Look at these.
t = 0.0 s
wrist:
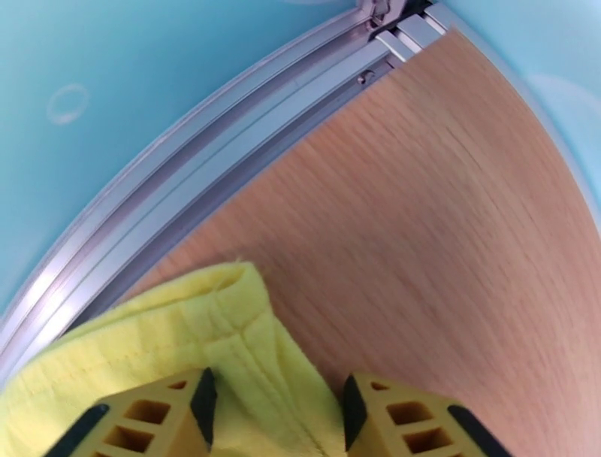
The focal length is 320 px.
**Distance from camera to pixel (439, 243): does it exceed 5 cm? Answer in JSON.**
{"estimate": true}

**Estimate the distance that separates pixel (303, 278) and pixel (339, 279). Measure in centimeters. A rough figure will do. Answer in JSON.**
{"estimate_cm": 1}

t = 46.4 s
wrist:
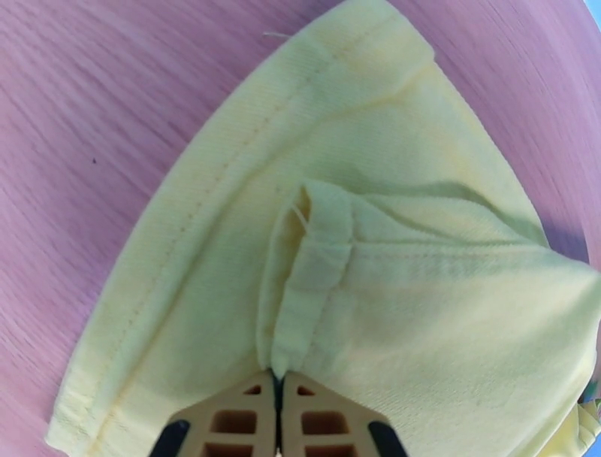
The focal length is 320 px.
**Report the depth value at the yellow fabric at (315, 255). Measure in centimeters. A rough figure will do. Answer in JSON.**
{"estimate_cm": 9}

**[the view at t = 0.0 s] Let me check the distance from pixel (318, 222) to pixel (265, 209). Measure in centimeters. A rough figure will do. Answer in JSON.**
{"estimate_cm": 2}

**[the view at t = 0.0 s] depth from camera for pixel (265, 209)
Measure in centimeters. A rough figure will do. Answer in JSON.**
{"estimate_cm": 10}

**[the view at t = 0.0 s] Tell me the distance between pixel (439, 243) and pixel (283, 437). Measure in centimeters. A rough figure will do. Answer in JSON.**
{"estimate_cm": 8}

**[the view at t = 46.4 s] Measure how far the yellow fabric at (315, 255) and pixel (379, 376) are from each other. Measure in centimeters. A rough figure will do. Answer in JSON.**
{"estimate_cm": 5}

